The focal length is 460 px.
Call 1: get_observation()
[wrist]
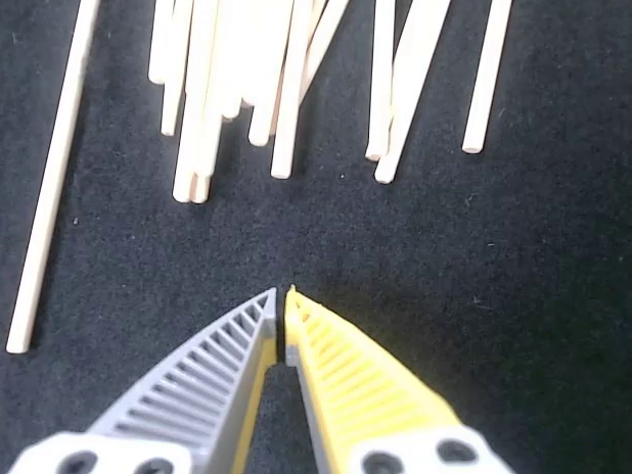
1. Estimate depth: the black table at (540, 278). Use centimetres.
about 14.2 centimetres
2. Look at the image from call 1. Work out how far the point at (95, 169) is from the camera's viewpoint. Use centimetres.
about 15.3 centimetres
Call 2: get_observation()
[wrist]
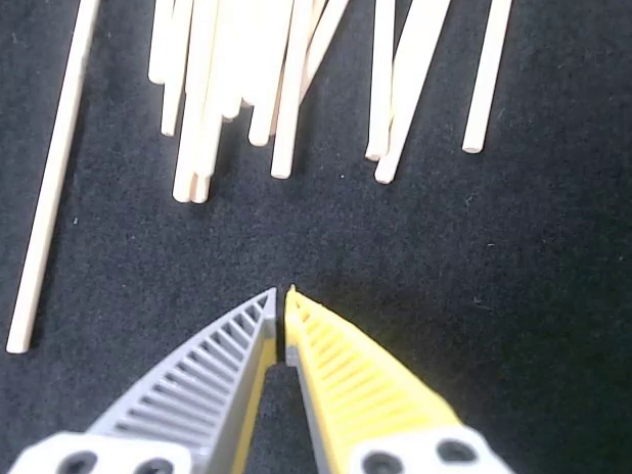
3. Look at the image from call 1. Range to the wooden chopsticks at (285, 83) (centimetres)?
about 14.9 centimetres
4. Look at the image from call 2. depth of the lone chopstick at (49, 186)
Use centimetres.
about 15.1 centimetres
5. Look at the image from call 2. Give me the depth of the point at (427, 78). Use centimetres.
about 15.2 centimetres
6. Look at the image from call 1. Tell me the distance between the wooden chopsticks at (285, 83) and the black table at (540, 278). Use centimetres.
about 9.9 centimetres
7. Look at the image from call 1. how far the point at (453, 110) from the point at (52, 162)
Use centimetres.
about 13.2 centimetres
